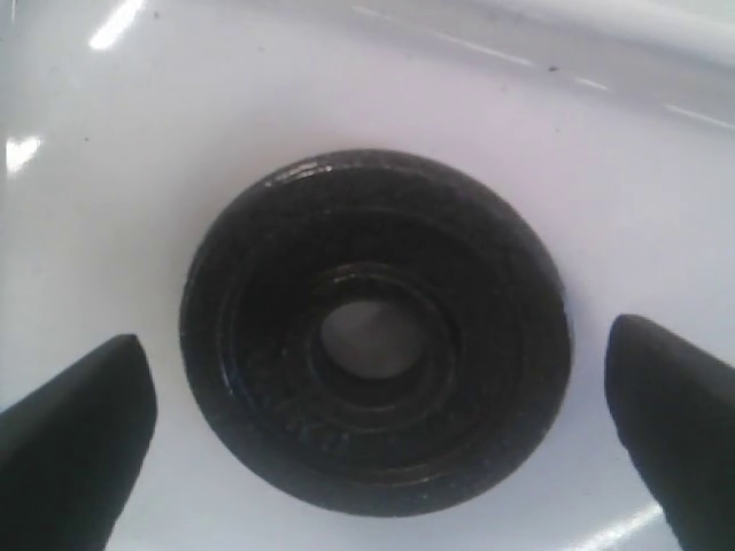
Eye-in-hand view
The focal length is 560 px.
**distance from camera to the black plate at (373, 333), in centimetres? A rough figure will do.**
Approximately 14 cm.

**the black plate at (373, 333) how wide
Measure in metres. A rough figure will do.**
0.09 m

